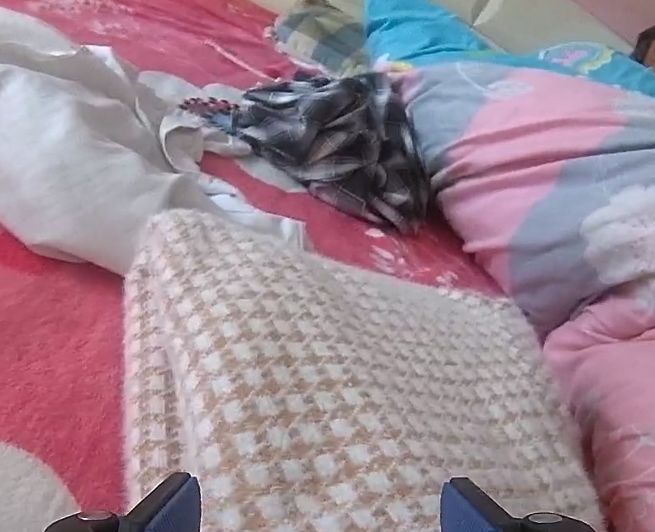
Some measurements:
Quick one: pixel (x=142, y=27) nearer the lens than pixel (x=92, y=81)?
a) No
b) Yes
a
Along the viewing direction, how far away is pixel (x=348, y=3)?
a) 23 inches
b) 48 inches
b
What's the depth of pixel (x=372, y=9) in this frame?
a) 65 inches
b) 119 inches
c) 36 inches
c
